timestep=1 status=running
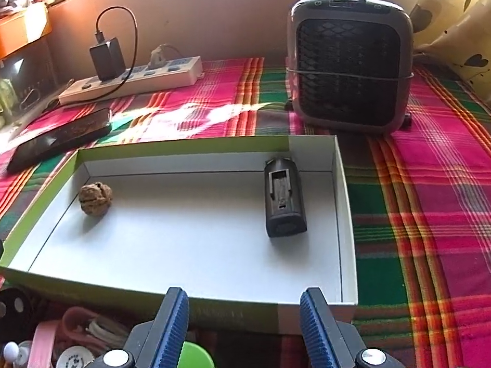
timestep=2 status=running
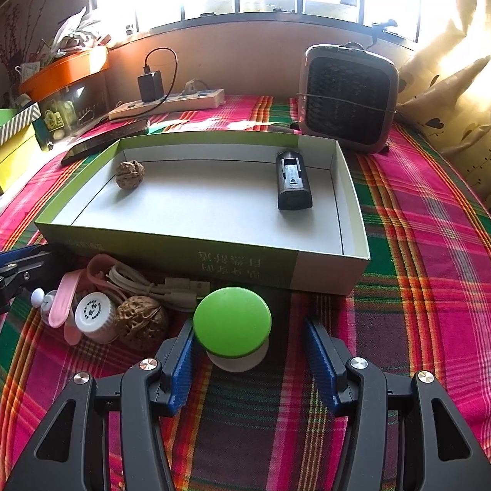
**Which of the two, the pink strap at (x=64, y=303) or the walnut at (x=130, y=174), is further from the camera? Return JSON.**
{"result": "walnut"}

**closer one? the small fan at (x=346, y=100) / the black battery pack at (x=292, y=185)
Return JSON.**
{"result": "black battery pack"}

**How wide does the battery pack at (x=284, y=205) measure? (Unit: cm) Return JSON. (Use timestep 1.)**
{"result_cm": 2.6}

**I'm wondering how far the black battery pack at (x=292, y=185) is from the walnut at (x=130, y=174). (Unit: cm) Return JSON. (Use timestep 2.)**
{"result_cm": 14.6}

